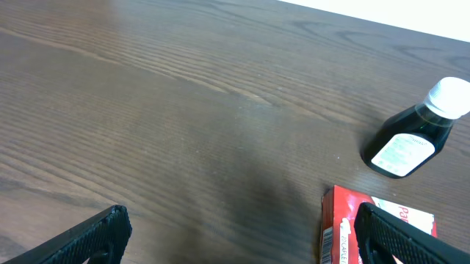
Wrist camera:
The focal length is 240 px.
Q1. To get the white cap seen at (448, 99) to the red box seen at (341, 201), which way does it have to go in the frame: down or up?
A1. down

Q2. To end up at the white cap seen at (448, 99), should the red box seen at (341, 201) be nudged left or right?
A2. right

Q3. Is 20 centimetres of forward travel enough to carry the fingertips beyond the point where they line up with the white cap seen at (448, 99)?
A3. yes

